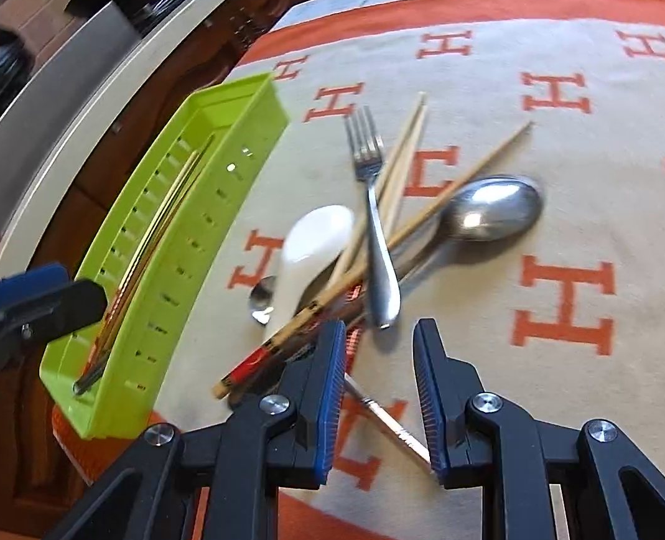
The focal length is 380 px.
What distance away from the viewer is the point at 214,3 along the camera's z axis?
0.484 m

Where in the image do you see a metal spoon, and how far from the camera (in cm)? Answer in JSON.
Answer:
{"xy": [491, 207], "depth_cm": 17.4}

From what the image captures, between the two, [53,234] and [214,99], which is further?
[53,234]

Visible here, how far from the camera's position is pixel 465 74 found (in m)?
0.243

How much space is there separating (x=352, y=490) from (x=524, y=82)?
0.879ft

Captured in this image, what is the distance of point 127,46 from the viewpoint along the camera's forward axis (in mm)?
435

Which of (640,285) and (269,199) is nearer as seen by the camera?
(640,285)

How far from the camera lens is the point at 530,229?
0.171 meters

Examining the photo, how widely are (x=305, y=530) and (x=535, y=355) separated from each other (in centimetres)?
13.4

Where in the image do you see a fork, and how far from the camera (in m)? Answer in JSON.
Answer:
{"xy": [375, 217], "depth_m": 0.202}

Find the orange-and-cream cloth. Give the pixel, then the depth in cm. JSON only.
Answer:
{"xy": [639, 298], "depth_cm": 12.9}

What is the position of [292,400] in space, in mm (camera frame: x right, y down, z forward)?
(-10, 30, 84)

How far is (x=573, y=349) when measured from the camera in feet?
0.449

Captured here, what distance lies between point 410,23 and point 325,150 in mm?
178

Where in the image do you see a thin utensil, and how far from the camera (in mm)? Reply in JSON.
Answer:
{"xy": [392, 424], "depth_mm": 157}

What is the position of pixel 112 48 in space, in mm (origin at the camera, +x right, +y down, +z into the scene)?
(-332, -306, 415)

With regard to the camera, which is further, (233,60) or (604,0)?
(233,60)

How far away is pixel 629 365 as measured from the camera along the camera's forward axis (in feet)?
0.396

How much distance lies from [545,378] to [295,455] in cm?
11.7

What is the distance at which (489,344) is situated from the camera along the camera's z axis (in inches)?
6.15

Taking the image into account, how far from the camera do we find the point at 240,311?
0.232m

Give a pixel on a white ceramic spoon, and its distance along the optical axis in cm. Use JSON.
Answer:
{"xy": [308, 257], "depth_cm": 20.2}
